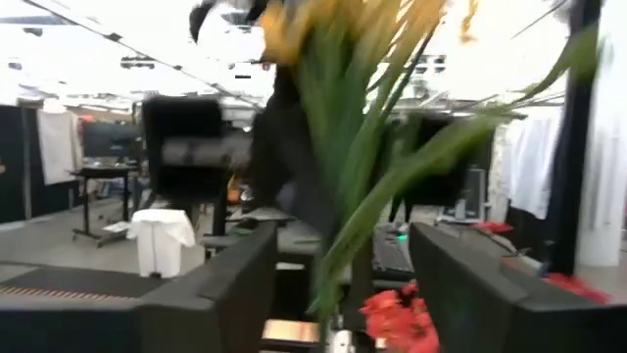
| the stalks at (342, 197) ahead of fingertips along the approach axis | 0.6 inches |
| vertical end effector jog to the stalks at (342, 197) in wrist frame | up: 0.3 inches |
